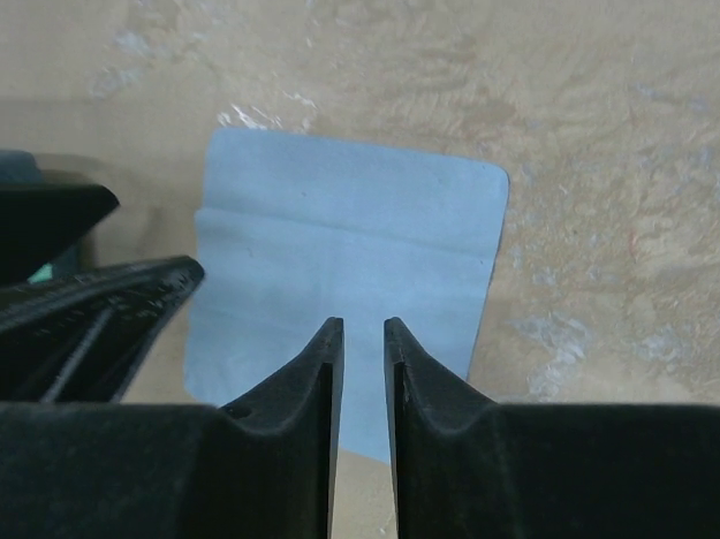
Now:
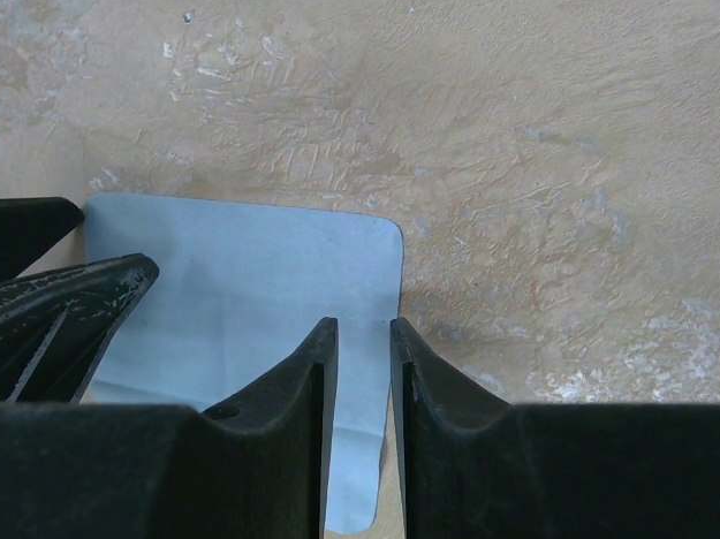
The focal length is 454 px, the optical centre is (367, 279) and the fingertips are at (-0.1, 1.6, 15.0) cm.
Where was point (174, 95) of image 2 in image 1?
[310, 41]
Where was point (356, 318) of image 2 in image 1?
[454, 256]
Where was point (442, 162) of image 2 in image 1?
[555, 116]
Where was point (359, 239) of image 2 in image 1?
[467, 182]
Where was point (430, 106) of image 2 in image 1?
[549, 63]
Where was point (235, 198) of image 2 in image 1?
[354, 138]
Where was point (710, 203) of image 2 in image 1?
out of view
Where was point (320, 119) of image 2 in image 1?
[444, 70]
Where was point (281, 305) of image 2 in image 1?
[385, 240]
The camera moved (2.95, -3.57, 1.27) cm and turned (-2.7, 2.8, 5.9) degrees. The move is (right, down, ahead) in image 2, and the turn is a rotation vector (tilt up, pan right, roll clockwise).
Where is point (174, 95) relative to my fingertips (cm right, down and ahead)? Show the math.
Same point in image 1: (310, 41)
Lens distortion: small
With the camera's turn undone = (310, 41) rotated by (2.7, -2.8, -5.9) degrees = (259, 19)
Disparity in x = 259 − 174 = 85 px
Pixels from centre = 259 − 367 = -108 px
Depth = (focal length × move right − pixels from centre × move ahead) ÷ disparity = (454 × 2.95 − (-108) × 1.27) ÷ 85 = (1339.3 − (-137.16)) ÷ 85 = 1476.46 ÷ 85 = 17.4 cm
Right of the camera = (x − centre x) × depth ÷ focal length = (174 − 367) × 17.4 ÷ 454 = -7.4 cm
Down from the camera = (y − centre y) × depth ÷ focal length = (95 − 279) × 17.4 ÷ 454 = -7.1 cm
Offset = (right, down, depth) − fingertips = (-7.4, -7.1, 17.4) − (-0.1, 1.6, 15.0) = (-7.3, -8.7, 2.4) cm
Would closing now pinch that exact spot? no
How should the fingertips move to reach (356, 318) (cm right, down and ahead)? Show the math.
Same point in image 1: (454, 256)
Lens distortion: small
With the camera's turn undone = (454, 256) rotated by (2.7, -2.8, -5.9) degrees = (428, 227)
Disparity in y = 227 − 318 = -91 px
Pixels from centre = 227 − 279 = -52 px
Depth = (focal length × move down − pixels from centre × move ahead) ÷ disparity = (454 × (-3.57) − (-52) × 1.27) ÷ (-91) = (-1620.78 − (-66.04)) ÷ (-91) = -1554.74 ÷ (-91) = 17.1 cm
Right of the camera = (x − centre x) × depth ÷ focal length = (356 − 367) × 17.1 ÷ 454 = -0.4 cm
Down from the camera = (y − centre y) × depth ÷ focal length = (318 − 279) × 17.1 ÷ 454 = 1.5 cm
Offset = (right, down, depth) − fingertips = (-0.4, 1.5, 17.1) − (-0.1, 1.6, 15.0) = (-0.3, -0.1, 2.1) cm
Would closing now pinch that exact spot? maybe
